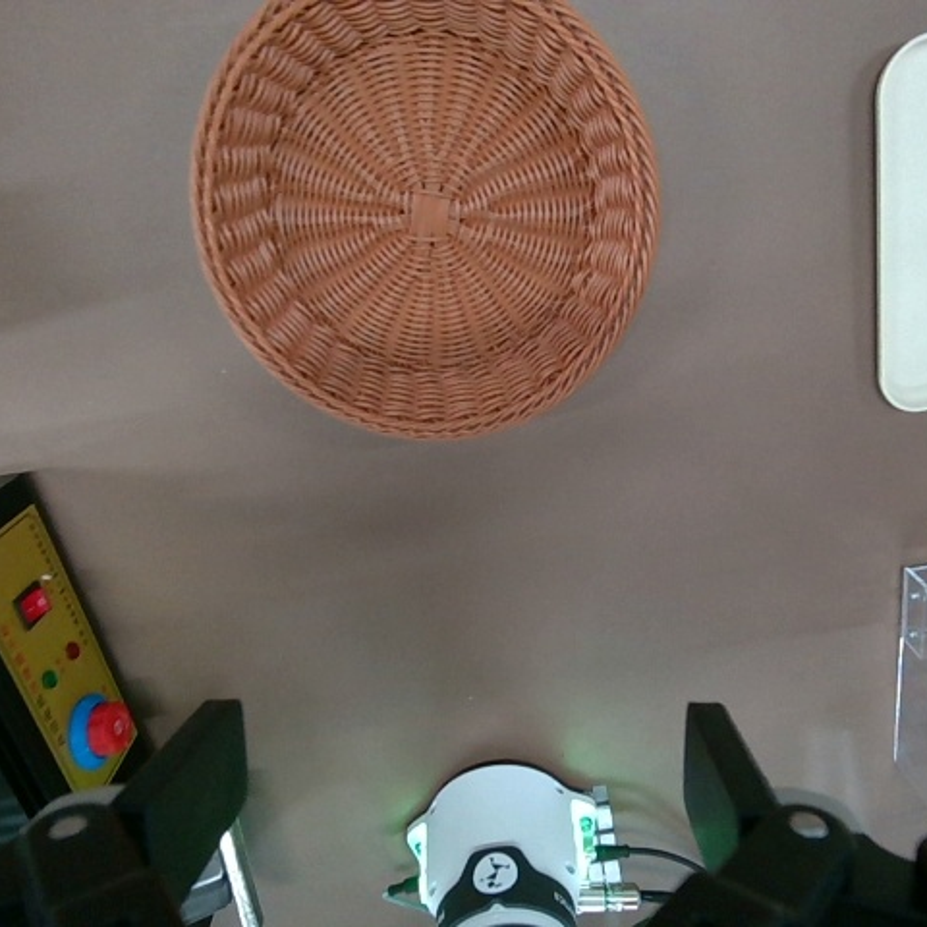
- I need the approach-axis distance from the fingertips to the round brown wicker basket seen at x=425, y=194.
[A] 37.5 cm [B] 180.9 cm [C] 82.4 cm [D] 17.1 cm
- [A]
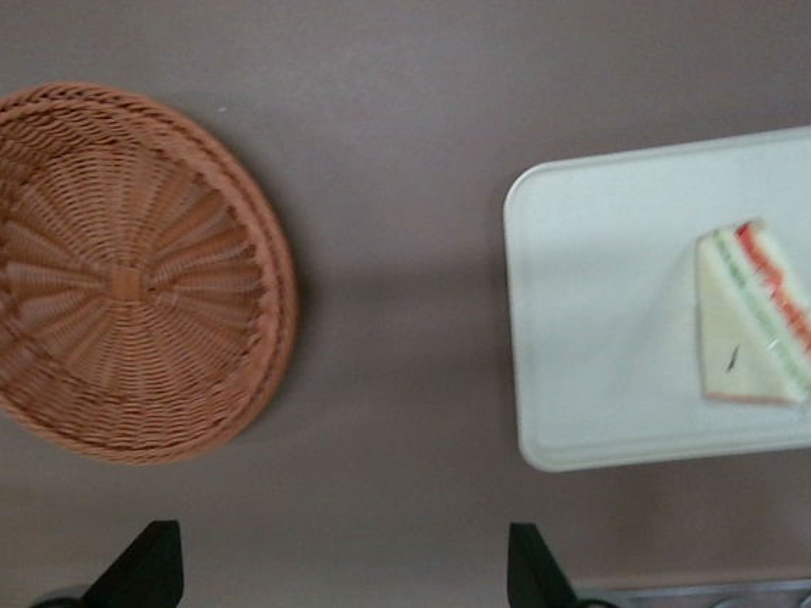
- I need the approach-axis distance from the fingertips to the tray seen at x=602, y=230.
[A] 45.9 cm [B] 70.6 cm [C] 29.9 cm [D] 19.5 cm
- [C]
